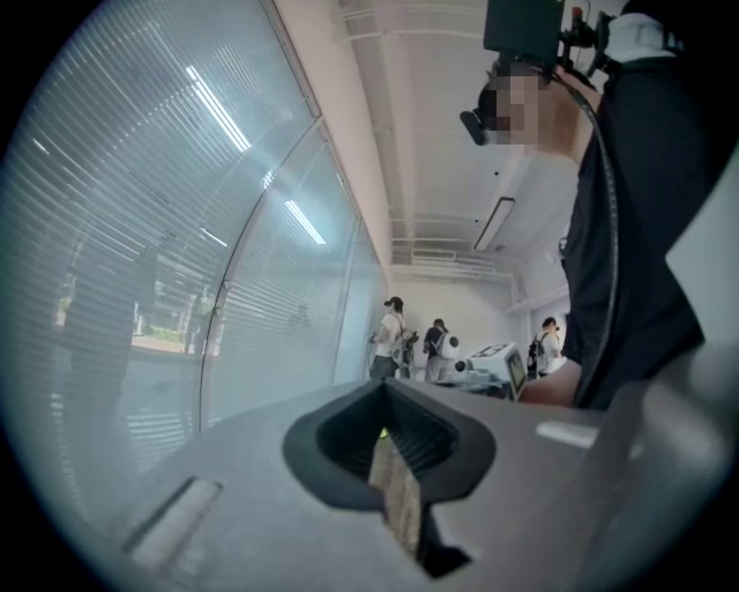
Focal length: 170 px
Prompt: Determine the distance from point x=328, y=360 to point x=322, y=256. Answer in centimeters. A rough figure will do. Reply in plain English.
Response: The distance separating point x=328, y=360 and point x=322, y=256 is roughly 85cm.

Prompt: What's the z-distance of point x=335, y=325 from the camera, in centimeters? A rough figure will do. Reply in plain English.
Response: Relative to the camera, point x=335, y=325 sits at a depth of 150cm.

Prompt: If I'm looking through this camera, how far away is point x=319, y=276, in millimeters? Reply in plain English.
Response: In camera coordinates, point x=319, y=276 has a depth of 1229mm.

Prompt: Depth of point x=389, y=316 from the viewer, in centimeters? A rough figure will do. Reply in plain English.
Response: From the viewpoint of this photo, point x=389, y=316 is 218cm away.

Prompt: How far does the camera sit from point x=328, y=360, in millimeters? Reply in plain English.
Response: Relative to the camera, point x=328, y=360 sits at a depth of 1388mm.

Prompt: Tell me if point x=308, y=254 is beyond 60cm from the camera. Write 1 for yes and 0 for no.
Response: 1

